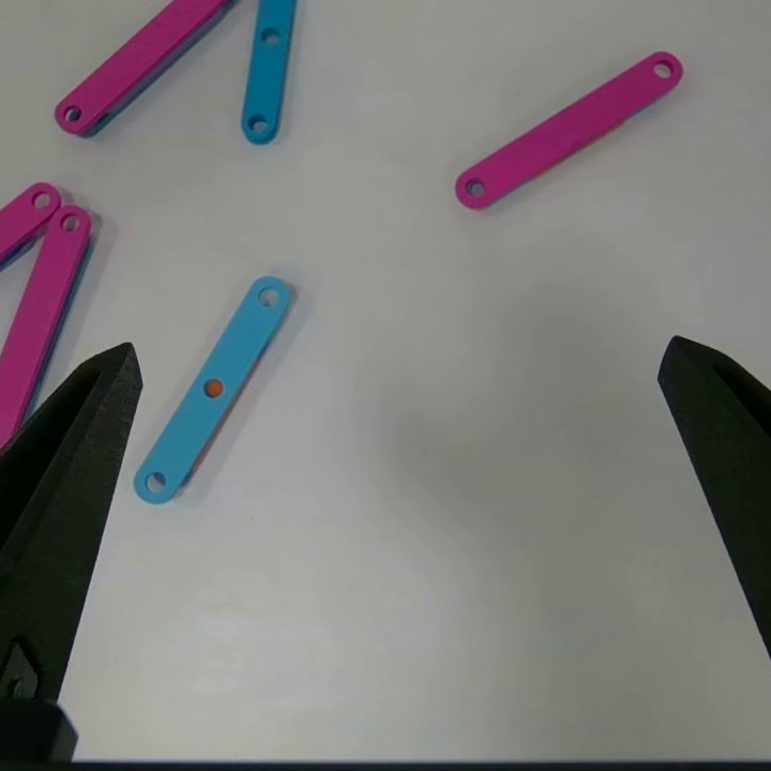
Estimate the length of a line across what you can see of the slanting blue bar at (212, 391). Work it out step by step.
Real size ≈ 11.9 cm
Edge pixels: (147, 501), (279, 280)
Size in the image = √((279 − 147)² + (501 − 280)²) = 257 px
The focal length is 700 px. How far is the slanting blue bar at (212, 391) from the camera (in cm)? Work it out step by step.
Distance from the camera = focal length × real size ÷ size in the image = 700 × 11.9 ÷ 257 = 32.4 cm
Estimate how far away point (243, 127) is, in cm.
35.0
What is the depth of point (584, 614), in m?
0.31
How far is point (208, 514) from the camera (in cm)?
32.5
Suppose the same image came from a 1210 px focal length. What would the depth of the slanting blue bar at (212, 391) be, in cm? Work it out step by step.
Distance from the camera = focal length × real size ÷ size in the image = 1210 × 11.9 ÷ 257 = 56.0 cm
